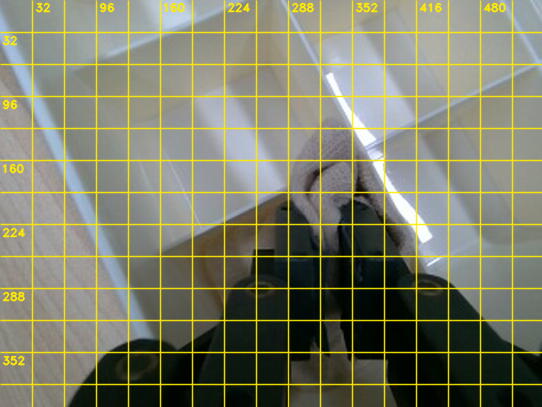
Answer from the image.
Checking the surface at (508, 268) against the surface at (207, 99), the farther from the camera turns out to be the surface at (207, 99).
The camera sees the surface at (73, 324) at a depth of 147 millimetres.
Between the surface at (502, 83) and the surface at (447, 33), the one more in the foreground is the surface at (502, 83).
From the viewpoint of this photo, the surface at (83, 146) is 87 millimetres away.
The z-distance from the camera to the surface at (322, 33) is 153 millimetres.
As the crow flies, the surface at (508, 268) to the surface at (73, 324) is 164 millimetres.
